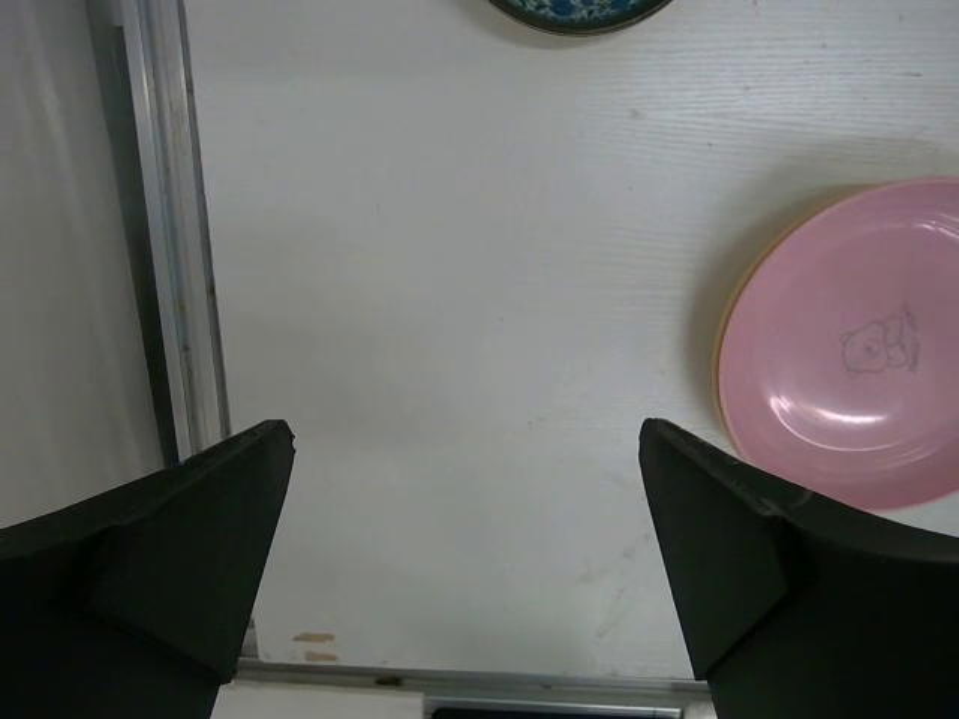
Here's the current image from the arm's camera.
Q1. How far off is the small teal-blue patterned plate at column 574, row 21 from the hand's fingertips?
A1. approx. 24.6 cm

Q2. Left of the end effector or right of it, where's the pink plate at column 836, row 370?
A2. right

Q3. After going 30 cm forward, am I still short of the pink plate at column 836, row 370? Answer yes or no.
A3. no

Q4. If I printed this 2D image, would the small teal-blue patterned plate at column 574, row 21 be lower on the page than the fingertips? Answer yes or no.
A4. no

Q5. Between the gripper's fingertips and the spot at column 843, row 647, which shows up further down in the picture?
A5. the spot at column 843, row 647

